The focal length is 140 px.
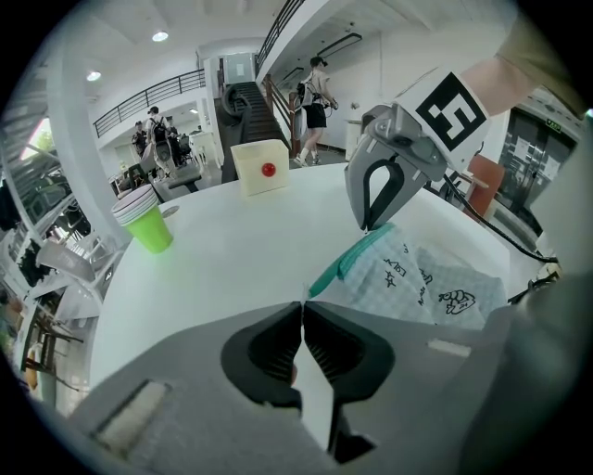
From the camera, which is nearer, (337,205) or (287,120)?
(337,205)

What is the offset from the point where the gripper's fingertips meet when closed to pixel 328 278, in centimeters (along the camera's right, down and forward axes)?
(2.2, -0.8, 2.4)

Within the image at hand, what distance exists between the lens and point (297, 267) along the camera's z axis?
6.48 inches

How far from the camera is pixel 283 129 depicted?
2.931 metres

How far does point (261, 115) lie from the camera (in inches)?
113.76

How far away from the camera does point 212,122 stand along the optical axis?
69.73 inches

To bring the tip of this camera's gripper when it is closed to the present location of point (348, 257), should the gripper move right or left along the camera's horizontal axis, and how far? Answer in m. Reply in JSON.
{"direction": "right", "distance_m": 0.045}

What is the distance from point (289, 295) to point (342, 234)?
0.120 m

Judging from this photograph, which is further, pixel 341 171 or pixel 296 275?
pixel 341 171

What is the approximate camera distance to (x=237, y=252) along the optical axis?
184 millimetres

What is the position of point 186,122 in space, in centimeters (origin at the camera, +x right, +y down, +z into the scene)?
(-277.3, -274.0, 235.1)

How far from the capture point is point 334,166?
0.472 meters

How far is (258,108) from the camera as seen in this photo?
287.7 cm

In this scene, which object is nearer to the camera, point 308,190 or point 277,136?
point 308,190

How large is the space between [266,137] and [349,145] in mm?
1862

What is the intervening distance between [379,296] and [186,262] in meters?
0.253

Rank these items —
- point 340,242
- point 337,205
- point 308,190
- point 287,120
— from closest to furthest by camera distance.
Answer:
1. point 340,242
2. point 337,205
3. point 308,190
4. point 287,120

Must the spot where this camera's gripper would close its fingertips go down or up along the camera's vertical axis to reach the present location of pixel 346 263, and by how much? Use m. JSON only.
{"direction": "up", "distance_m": 0.022}

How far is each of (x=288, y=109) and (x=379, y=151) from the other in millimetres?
3271

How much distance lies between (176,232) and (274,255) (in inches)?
8.34

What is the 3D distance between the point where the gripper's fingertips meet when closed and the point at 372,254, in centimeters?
9.0

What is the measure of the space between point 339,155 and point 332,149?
22.10 inches

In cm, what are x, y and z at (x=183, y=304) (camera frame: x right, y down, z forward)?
(-13.2, 8.3, 12.4)

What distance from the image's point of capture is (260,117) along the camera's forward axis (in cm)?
288.2

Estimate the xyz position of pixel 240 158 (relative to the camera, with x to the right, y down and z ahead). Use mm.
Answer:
(-130, -169, 279)

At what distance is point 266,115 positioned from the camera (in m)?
2.919

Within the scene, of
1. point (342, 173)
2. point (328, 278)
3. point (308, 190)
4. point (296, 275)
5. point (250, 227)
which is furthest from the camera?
point (342, 173)
